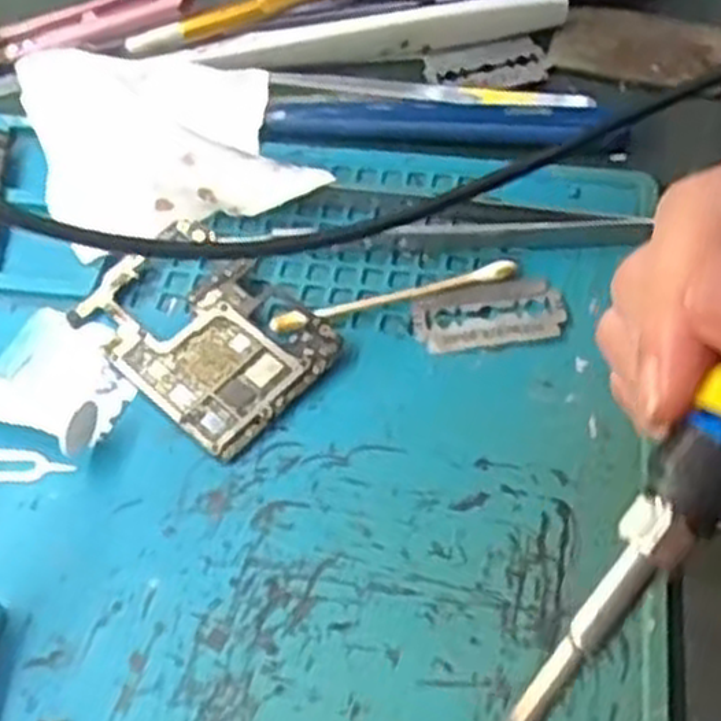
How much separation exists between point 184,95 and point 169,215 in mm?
43

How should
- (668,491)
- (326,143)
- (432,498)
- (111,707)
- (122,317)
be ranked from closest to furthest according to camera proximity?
(668,491), (111,707), (432,498), (122,317), (326,143)

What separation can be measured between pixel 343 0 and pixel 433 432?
170mm

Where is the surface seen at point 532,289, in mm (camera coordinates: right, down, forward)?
(49, -20, 291)

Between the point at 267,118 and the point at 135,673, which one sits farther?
the point at 267,118

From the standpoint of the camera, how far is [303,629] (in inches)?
9.58

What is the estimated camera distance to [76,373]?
28.6 centimetres

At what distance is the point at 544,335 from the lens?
0.28m

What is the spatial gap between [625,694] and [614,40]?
222 mm

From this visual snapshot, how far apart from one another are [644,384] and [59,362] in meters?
0.17

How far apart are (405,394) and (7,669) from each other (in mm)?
114

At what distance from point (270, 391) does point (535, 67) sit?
15.3 cm

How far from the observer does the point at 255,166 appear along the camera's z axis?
312 millimetres

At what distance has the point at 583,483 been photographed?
0.26 m

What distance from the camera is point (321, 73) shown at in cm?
34.3

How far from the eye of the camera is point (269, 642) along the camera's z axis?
242 millimetres

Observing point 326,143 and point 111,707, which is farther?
point 326,143

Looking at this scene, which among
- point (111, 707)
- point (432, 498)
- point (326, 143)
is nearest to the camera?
point (111, 707)

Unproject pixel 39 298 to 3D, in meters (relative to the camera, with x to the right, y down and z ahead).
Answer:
(-0.090, -0.018, 0.300)

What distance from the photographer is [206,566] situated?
25.4 centimetres

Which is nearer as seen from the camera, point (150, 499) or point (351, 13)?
point (150, 499)

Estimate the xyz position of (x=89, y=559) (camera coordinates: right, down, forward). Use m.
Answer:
(-0.064, 0.047, 0.257)

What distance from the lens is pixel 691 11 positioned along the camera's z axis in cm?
35.7
